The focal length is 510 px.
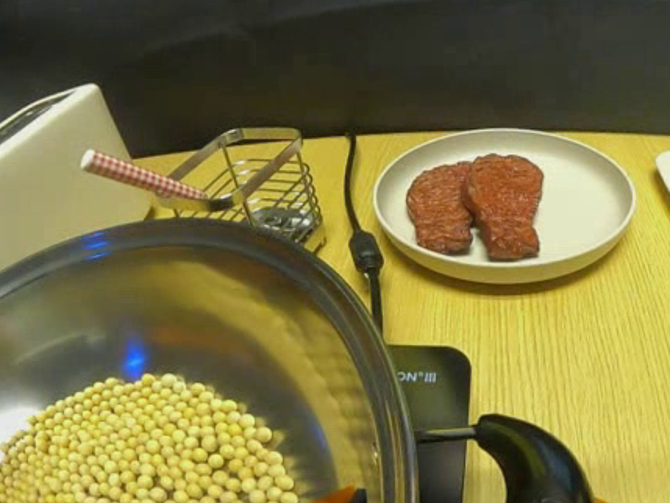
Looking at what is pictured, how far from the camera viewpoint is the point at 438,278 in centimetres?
34.8

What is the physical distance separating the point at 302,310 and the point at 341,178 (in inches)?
12.83

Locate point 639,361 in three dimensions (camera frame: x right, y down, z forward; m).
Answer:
(0.177, 0.073, 0.248)

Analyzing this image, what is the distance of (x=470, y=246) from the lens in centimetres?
35.8

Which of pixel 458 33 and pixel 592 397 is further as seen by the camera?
pixel 458 33

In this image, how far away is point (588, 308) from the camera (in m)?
0.292

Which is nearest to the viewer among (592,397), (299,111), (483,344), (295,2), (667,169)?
(592,397)

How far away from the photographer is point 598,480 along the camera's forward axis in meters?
0.197

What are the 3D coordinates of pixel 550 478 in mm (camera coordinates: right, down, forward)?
(49, 61, 99)

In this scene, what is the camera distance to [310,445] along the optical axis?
184mm

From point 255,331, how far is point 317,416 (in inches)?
1.94

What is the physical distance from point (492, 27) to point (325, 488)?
0.471 m

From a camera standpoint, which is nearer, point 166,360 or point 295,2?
point 166,360

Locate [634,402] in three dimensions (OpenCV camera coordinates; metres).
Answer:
(0.162, 0.094, 0.227)

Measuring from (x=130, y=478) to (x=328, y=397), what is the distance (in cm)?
10.7

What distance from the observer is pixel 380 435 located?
0.389 ft

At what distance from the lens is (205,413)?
218 millimetres

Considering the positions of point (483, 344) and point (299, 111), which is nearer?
point (483, 344)

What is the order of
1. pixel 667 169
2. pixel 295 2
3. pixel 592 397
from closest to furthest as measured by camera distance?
pixel 592 397, pixel 667 169, pixel 295 2

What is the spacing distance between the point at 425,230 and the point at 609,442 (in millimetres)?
211

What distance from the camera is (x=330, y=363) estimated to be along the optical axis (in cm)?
16.9

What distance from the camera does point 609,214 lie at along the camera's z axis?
1.146 ft

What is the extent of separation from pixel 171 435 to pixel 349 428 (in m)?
0.100
